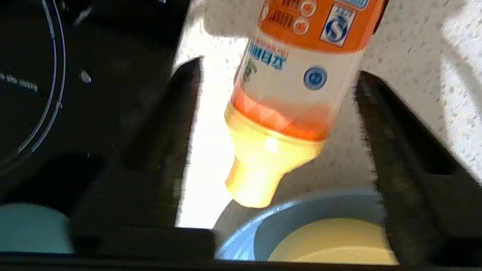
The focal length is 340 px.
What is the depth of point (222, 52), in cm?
18.6
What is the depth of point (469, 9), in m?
0.173
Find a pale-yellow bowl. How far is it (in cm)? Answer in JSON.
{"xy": [329, 250], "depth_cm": 17.4}
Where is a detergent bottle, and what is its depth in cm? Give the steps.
Pixel: (316, 14)
Opposite edges: (259, 19), (361, 60)
Size in the image = √((361 − 259)² + (60 − 19)²) = 110 px
Real size ≈ 4.6 cm
Distance from the camera = focal length × real size ÷ size in the image = 340 × 4.6 ÷ 110 = 14.2 cm
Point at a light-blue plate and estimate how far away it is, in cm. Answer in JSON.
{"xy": [245, 235], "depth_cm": 20.1}
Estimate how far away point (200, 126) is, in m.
0.197
